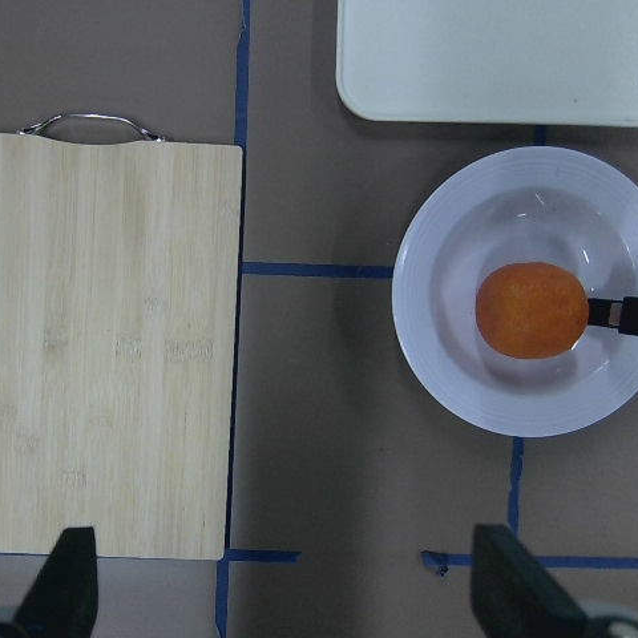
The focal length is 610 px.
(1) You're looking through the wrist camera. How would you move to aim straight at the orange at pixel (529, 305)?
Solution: 19.9 centimeters right and 3.9 centimeters up
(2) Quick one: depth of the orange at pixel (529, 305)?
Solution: 43.6 centimeters
